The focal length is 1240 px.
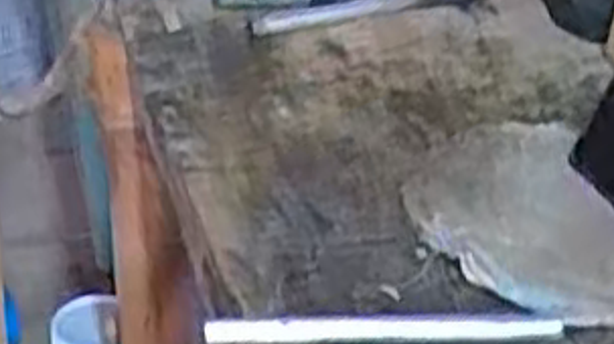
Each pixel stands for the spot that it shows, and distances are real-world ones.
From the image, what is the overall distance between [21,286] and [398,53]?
2.624ft

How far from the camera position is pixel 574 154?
675mm

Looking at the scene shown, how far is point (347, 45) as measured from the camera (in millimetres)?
798

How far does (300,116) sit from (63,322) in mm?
498

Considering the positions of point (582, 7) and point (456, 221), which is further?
point (582, 7)

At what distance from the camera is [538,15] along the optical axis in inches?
33.27

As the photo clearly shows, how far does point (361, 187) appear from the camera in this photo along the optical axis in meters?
0.671

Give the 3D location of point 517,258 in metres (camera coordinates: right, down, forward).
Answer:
(0.102, 0.042, 0.607)

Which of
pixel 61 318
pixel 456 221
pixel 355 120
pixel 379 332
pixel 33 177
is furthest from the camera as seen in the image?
pixel 33 177

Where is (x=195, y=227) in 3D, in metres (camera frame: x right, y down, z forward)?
(-0.059, 0.030, 0.661)

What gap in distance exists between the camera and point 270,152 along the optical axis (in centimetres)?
69.9

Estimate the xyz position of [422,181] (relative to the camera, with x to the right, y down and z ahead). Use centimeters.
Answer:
(6.2, 0.5, 66.7)

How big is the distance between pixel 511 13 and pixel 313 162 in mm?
229

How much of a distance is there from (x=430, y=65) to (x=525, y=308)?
0.773 ft

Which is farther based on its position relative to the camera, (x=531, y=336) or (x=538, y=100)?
(x=538, y=100)

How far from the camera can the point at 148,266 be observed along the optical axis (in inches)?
35.66

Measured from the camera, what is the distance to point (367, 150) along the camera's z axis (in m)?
0.701

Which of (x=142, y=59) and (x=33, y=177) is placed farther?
(x=33, y=177)

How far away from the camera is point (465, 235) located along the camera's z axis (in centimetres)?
61.7

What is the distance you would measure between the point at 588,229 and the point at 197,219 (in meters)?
0.199

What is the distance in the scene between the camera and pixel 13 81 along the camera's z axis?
1.685 m

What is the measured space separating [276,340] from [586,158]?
0.212 metres

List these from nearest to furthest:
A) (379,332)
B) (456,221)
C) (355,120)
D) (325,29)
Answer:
1. (379,332)
2. (456,221)
3. (355,120)
4. (325,29)
